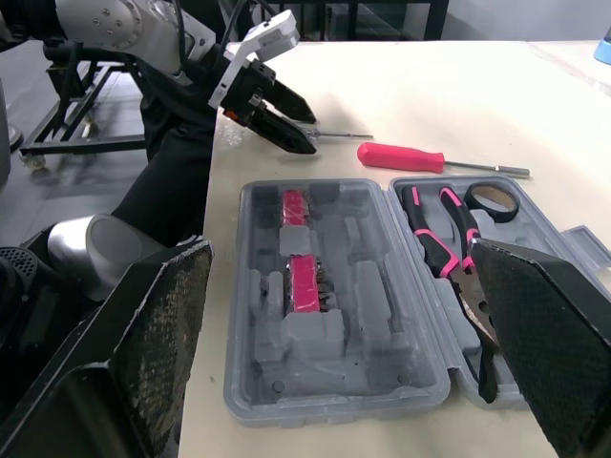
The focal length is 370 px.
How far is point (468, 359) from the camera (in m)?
0.212
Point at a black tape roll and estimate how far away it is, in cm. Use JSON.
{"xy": [493, 193], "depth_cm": 31.9}
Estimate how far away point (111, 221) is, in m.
0.409
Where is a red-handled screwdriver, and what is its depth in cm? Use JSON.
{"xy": [374, 155], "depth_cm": 36.3}
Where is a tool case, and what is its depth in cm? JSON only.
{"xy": [380, 355], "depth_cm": 21.5}
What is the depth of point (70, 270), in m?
0.385
